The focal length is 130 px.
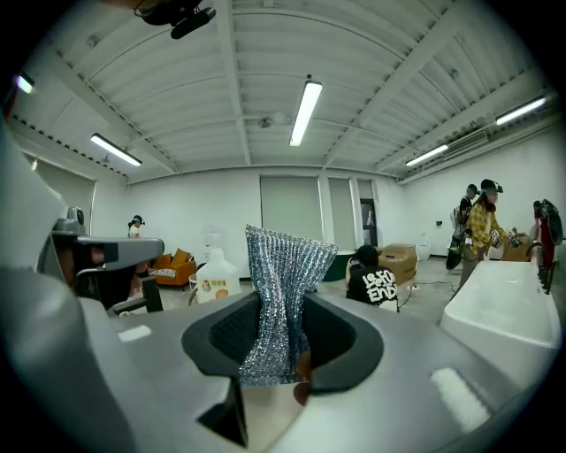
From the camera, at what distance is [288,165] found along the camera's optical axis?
3174mm

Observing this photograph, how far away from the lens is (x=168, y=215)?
2617mm

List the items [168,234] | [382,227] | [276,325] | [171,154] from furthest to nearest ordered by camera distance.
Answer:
[382,227] → [168,234] → [171,154] → [276,325]

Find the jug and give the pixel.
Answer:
[217,277]

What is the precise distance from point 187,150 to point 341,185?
3.783 metres

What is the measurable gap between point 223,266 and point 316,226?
3.120m

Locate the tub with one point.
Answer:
(508, 310)

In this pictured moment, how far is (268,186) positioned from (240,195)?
27.41 inches

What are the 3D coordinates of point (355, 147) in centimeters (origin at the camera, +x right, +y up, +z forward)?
(161.9, 177.8, 250.3)

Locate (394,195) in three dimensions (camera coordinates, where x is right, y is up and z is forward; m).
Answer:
(3.539, 0.988, 3.458)

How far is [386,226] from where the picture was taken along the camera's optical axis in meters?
3.387

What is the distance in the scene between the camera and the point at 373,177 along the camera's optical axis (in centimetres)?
347.1

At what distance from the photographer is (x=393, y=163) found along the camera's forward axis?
2.654m

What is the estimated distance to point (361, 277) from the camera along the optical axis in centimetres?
98.4

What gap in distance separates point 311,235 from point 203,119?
3.155 m

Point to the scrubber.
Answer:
(281, 275)

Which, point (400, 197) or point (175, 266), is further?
point (400, 197)

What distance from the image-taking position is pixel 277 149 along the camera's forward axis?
2600 mm

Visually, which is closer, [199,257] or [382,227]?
[199,257]

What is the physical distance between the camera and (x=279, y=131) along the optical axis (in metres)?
2.060
